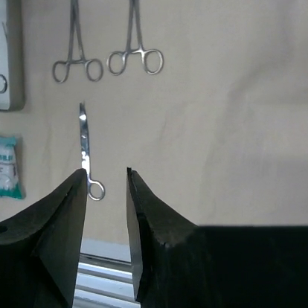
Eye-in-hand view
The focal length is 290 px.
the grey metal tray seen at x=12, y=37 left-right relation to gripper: Left
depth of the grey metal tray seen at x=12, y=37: 40.2 centimetres
